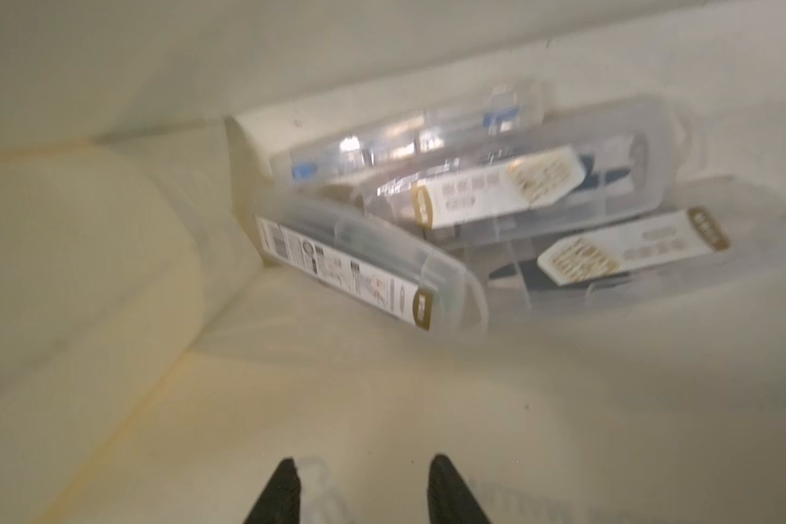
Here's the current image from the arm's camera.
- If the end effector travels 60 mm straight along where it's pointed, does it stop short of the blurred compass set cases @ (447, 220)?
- Yes
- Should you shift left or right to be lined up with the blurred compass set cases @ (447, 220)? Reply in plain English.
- Relative to my fingers, the blurred compass set cases @ (447, 220) is on my right.
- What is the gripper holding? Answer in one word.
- Nothing
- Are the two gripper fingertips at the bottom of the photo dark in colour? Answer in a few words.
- Yes, they are dark.
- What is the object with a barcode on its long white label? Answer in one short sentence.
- It is a translucent plastic case.
